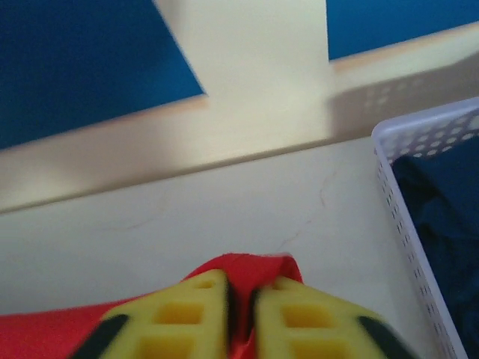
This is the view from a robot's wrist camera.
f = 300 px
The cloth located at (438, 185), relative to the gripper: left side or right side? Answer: Right
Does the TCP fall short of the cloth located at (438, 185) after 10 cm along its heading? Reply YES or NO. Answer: YES
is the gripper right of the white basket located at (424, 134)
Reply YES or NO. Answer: NO
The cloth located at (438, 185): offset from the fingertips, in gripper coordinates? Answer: Right by 17.7 cm, then down by 5.0 cm, then forward by 16.4 cm
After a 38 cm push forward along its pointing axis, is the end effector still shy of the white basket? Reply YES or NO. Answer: NO
